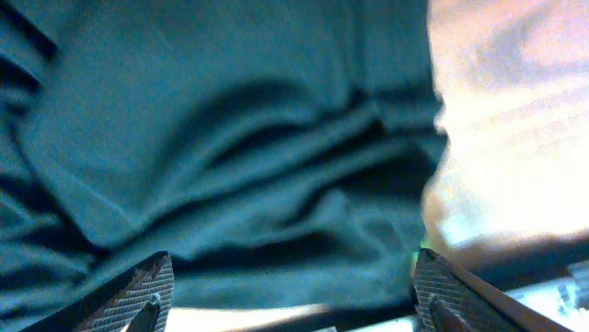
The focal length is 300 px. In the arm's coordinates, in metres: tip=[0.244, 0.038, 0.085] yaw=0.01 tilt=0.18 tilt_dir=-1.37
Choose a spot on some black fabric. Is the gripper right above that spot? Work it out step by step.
Black fabric: pixel (222, 139)
Spot straight below the gripper: (287, 149)
Gap right in the picture ~ -0.033 m
Gap up in the picture ~ 0.007 m
Picture right, in the arm's axes = (cos(yaw), sin(yaw)) = (cos(0.01), sin(0.01)) = (1.000, 0.010)
Picture up, in the arm's axes = (-sin(yaw), cos(yaw)) = (-0.010, 1.000)
Move = gap right * picture right + gap up * picture up = -0.033 * (1.000, 0.010) + 0.007 * (-0.010, 1.000) = (-0.033, 0.007) m
Goal = tip + move = (0.244, 0.038) + (-0.033, 0.007) = (0.211, 0.045) m
Distance to move = sqrt((-0.033)**2 + 0.007**2) = 0.034 m
Lined up (within 0.02 m)? 0.034 >= 0.02, so no
